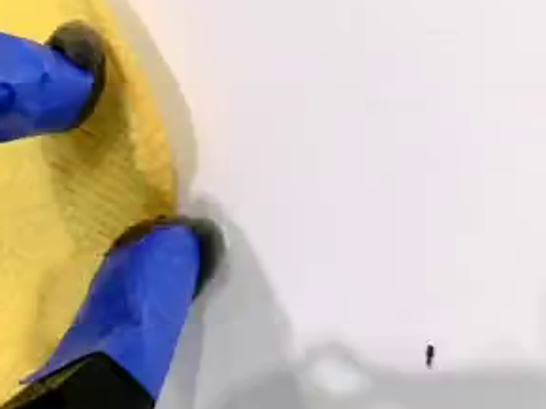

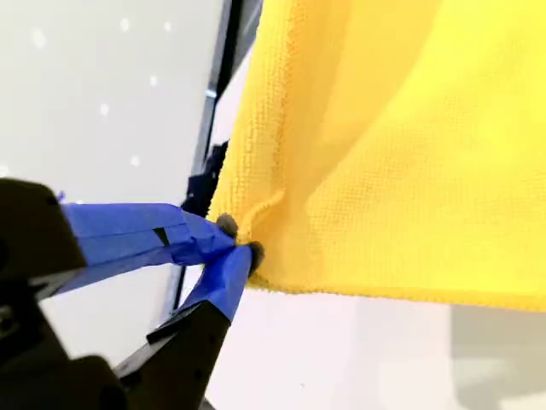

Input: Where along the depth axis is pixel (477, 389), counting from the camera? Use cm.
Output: Around 20.4cm
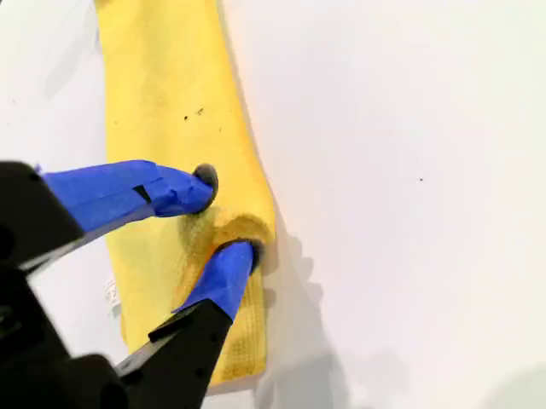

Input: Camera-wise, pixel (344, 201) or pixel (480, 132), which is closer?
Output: Pixel (480, 132)
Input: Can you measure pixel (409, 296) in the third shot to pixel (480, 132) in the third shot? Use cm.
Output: Around 6.7cm
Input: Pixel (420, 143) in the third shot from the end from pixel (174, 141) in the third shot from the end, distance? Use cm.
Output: Around 4.7cm
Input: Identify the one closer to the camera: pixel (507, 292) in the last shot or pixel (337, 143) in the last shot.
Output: Pixel (507, 292) in the last shot
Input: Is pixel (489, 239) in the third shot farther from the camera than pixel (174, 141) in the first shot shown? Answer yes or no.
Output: No
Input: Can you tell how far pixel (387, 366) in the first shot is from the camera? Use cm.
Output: Around 15.9cm
